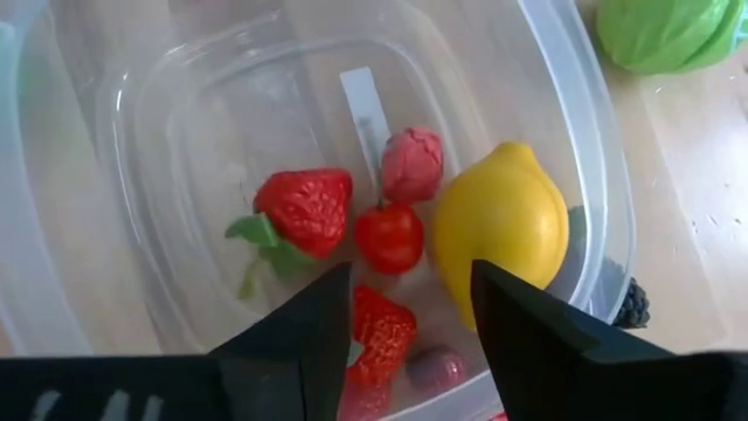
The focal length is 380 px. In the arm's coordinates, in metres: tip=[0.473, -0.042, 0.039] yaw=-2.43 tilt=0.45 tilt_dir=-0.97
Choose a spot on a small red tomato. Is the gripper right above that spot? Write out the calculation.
Small red tomato: at (389, 237)
Going straight down, the gripper lands at: (409, 272)
Gap right in the picture ≈ -0.007 m
Gap up in the picture ≈ 0.012 m
Picture right, in the arm's axes = (cos(yaw), sin(yaw)) = (cos(-2.43), sin(-2.43)) = (-0.757, -0.653)
Picture up, in the arm's axes = (-sin(yaw), cos(yaw)) = (0.653, -0.757)
Move = gap right × picture right + gap up × picture up = -0.007 × (-0.757, -0.653) + 0.012 × (0.653, -0.757) = (0.013, -0.005) m
Target = tip + move = (0.473, -0.042) + (0.013, -0.005) = (0.486, -0.047) m
Length of the move = √(0.013² + (-0.005)²) = 0.014 m
Lined up (within 0.02 m)? 0.014 < 0.02, so yes
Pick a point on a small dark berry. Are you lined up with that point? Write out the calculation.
Small dark berry: at (632, 305)
Going straight down, the gripper lands at: (409, 272)
Gap right in the picture ≈ 0.085 m
Gap up in the picture ≈ -0.014 m
Picture right, in the arm's axes = (cos(yaw), sin(yaw)) = (cos(-2.43), sin(-2.43)) = (-0.757, -0.653)
Picture up, in the arm's axes = (-sin(yaw), cos(yaw)) = (0.653, -0.757)
Move = gap right × picture right + gap up × picture up = 0.085 × (-0.757, -0.653) + (-0.014) × (0.653, -0.757) = (-0.073, -0.045) m
Target = tip + move = (0.473, -0.042) + (-0.073, -0.045) = (0.400, -0.087) m
Length of the move = √((-0.073)² + (-0.045)²) = 0.086 m
Lined up (within 0.02 m)? 0.086 ≥ 0.02, so no
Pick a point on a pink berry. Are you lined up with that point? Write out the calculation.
Pink berry: at (411, 164)
Going straight down, the gripper lands at: (409, 272)
Gap right in the picture ≈ 0.001 m
Gap up in the picture ≈ 0.036 m
Picture right, in the arm's axes = (cos(yaw), sin(yaw)) = (cos(-2.43), sin(-2.43)) = (-0.757, -0.653)
Picture up, in the arm's axes = (-sin(yaw), cos(yaw)) = (0.653, -0.757)
Move = gap right × picture right + gap up × picture up = 0.001 × (-0.757, -0.653) + 0.036 × (0.653, -0.757) = (0.023, -0.028) m
Target = tip + move = (0.473, -0.042) + (0.023, -0.028) = (0.496, -0.070) m
Length of the move = √(0.023² + (-0.028)²) = 0.036 m
Lined up (within 0.02 m)? 0.036 ≥ 0.02, so no
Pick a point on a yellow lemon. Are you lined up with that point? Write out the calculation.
Yellow lemon: at (497, 228)
Going straight down, the gripper lands at: (409, 272)
Gap right in the picture ≈ 0.022 m
Gap up in the picture ≈ 0.014 m
Picture right, in the arm's axes = (cos(yaw), sin(yaw)) = (cos(-2.43), sin(-2.43)) = (-0.757, -0.653)
Picture up, in the arm's axes = (-sin(yaw), cos(yaw)) = (0.653, -0.757)
Move = gap right × picture right + gap up × picture up = 0.022 × (-0.757, -0.653) + 0.014 × (0.653, -0.757) = (-0.008, -0.025) m
Target = tip + move = (0.473, -0.042) + (-0.008, -0.025) = (0.465, -0.067) m
Length of the move = √((-0.008)² + (-0.025)²) = 0.026 m
Lined up (within 0.02 m)? 0.026 ≥ 0.02, so no
